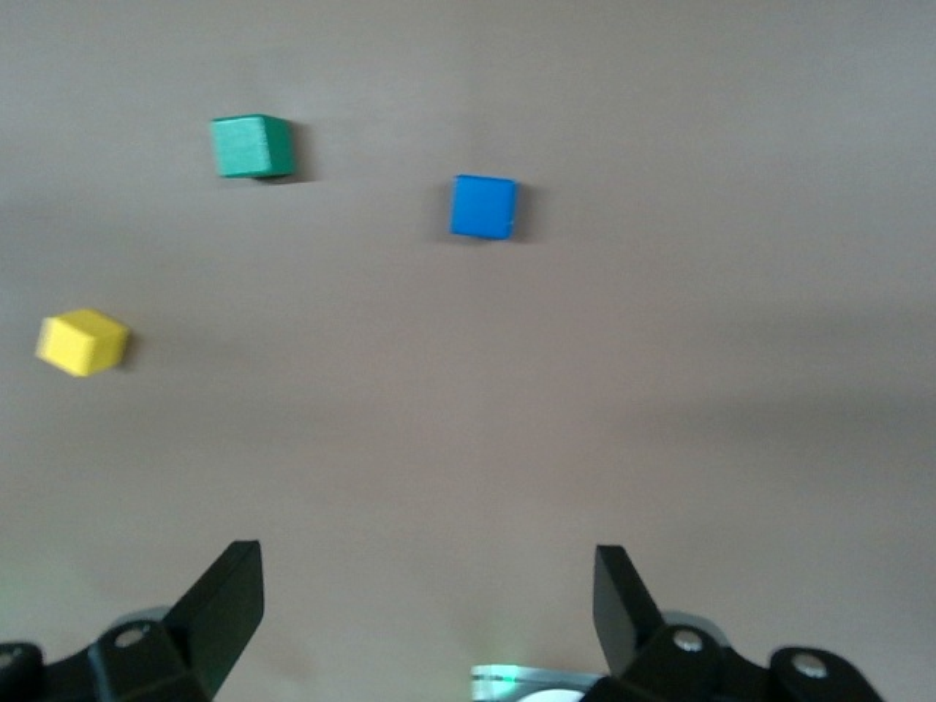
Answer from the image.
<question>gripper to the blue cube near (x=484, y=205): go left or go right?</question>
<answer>right</answer>
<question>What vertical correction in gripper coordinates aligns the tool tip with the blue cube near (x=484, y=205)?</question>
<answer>14.7 centimeters up</answer>
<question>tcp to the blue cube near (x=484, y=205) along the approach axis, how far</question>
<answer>approx. 33.6 centimeters</answer>
